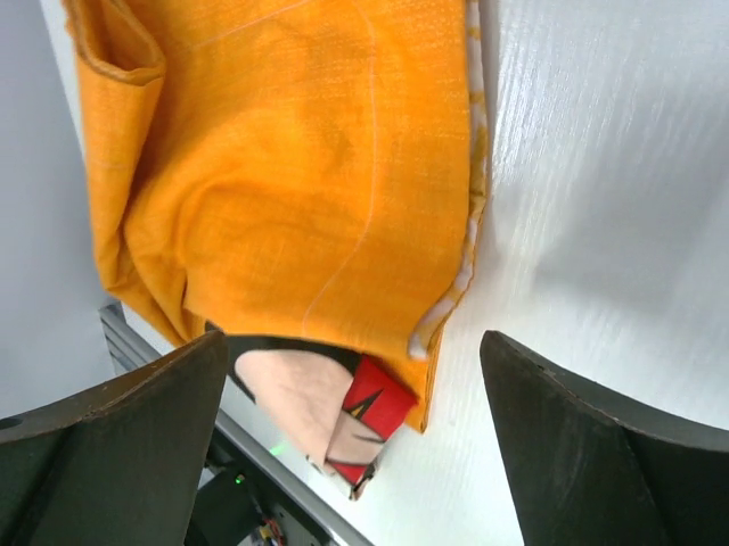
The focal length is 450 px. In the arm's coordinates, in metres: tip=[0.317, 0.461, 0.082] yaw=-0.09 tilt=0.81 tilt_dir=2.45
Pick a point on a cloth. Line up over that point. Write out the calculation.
Cloth: pixel (287, 150)
Spot straight below the gripper: (444, 280)
Gap right in the image: about -0.078 m
Gap up in the image: about 0.046 m
Image right, in the arm's axes = (cos(yaw), sin(yaw)) = (cos(-0.09), sin(-0.09)) = (0.996, -0.090)
Image up, in the arm's axes = (-sin(yaw), cos(yaw)) = (0.090, 0.996)
Move = gap right * image right + gap up * image up = -0.078 * (0.996, -0.090) + 0.046 * (0.090, 0.996) = (-0.074, 0.053) m
Target = tip + move = (0.317, 0.461) + (-0.074, 0.053) = (0.243, 0.514) m
Length of the move = sqrt((-0.074)^2 + 0.053^2) = 0.091 m
Lined up to begin with (within 0.02 m)? 0.091 >= 0.02, so no
